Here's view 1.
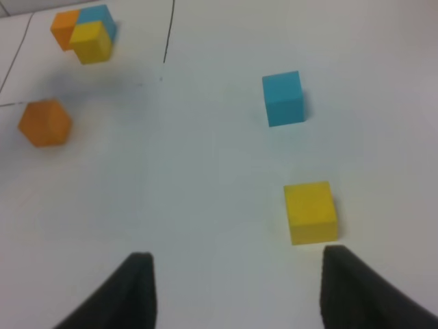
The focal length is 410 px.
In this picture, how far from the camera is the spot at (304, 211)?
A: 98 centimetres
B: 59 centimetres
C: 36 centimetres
C

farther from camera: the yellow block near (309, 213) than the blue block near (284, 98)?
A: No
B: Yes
A

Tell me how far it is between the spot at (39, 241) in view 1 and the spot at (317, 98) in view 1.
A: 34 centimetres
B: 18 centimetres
A

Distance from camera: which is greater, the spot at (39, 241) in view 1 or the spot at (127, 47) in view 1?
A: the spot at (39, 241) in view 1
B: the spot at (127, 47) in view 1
B

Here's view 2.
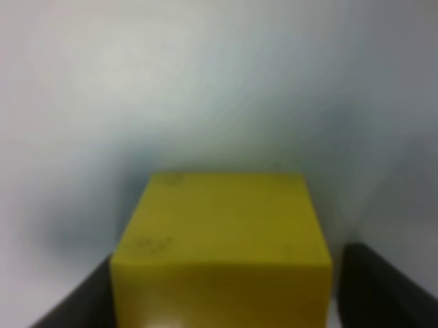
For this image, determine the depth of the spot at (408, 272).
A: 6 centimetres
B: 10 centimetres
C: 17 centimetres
B

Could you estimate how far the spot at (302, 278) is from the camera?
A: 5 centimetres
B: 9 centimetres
B

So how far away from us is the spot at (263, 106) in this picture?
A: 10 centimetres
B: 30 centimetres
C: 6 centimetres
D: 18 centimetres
A

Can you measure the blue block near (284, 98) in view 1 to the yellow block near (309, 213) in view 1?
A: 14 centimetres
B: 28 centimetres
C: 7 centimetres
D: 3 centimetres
A

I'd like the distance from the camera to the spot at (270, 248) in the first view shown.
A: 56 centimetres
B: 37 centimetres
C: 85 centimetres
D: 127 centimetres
B

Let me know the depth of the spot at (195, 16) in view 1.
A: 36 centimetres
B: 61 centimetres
B

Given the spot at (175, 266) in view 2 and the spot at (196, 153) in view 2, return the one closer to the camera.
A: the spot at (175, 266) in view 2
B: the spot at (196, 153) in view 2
A

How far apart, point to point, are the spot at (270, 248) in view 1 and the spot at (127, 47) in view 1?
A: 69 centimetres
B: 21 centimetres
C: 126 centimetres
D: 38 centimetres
D

